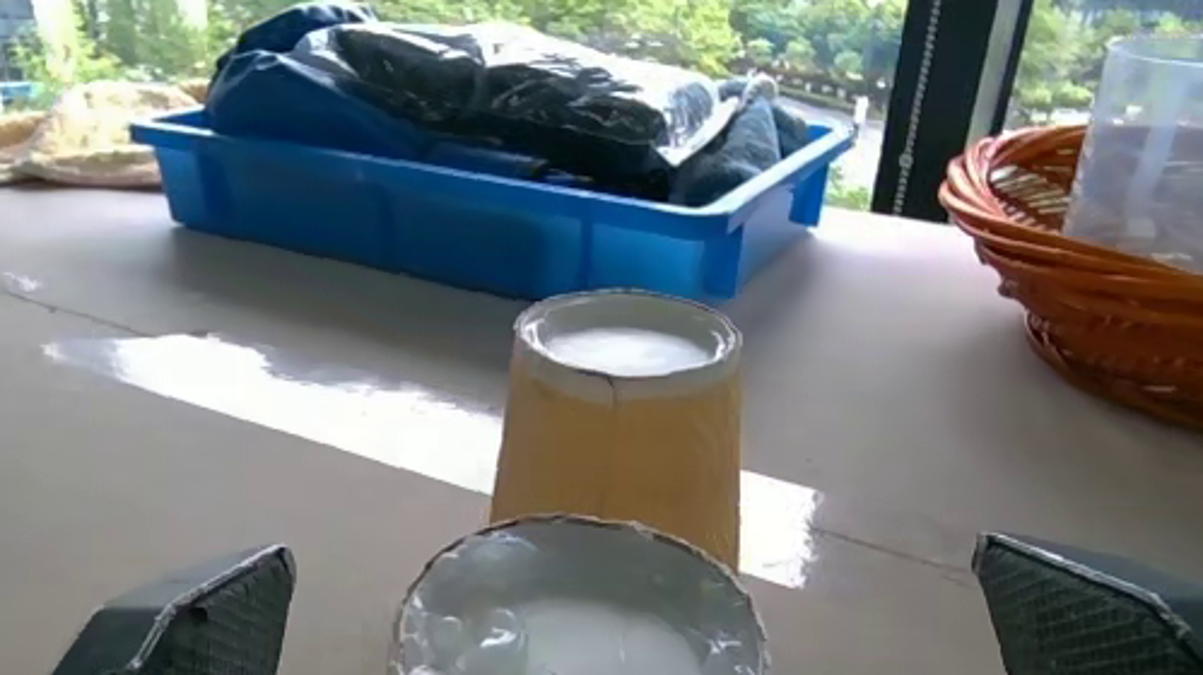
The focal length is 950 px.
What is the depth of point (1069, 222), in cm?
39.1
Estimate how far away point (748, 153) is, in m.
0.462
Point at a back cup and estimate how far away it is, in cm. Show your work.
Location: (615, 418)
Edge pixels: (504, 405), (740, 435)
Apparent span = sqrt((740 - 504)^2 + (435 - 405)^2) = 238 px
Physical span ≈ 5.2 cm
Distance = focal length * physical span / apparent span = 950 * 5.2 / 238 = 20.8 cm
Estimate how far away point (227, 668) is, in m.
0.083
